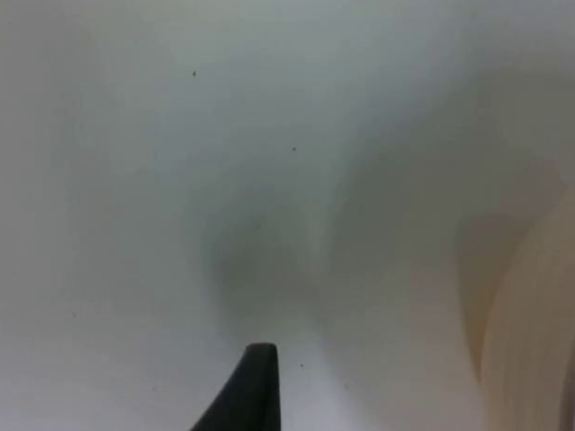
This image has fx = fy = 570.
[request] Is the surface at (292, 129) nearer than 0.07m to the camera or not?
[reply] No.
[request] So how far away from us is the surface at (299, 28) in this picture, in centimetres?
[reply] Depth: 16.0cm.
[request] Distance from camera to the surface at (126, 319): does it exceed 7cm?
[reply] Yes.
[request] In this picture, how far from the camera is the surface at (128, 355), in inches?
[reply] Its depth is about 5.9in.
